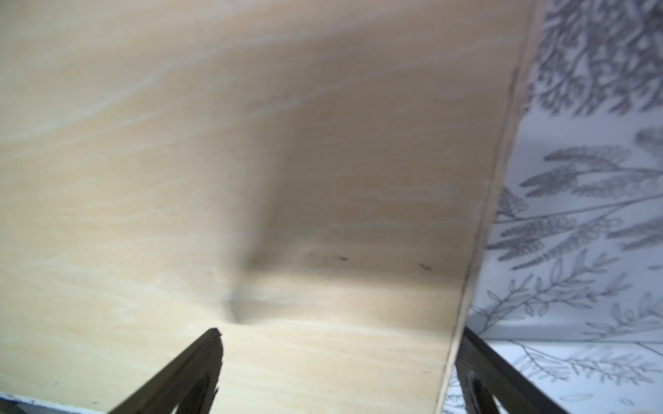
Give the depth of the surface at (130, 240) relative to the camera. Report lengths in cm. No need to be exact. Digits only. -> 9
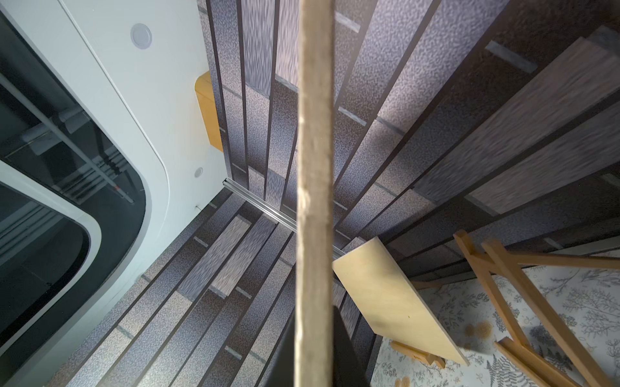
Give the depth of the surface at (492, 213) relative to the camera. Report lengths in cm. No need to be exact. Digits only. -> 49
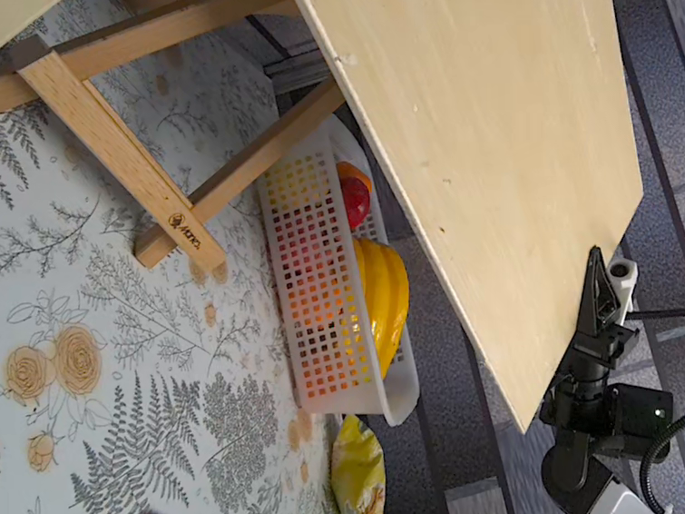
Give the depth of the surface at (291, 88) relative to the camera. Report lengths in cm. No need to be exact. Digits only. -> 97
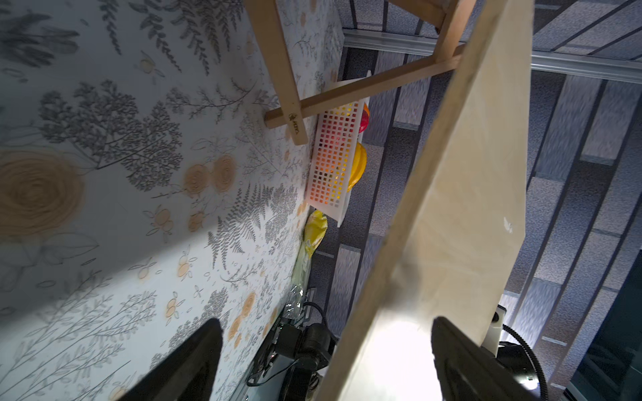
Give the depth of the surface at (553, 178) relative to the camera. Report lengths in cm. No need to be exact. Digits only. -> 65
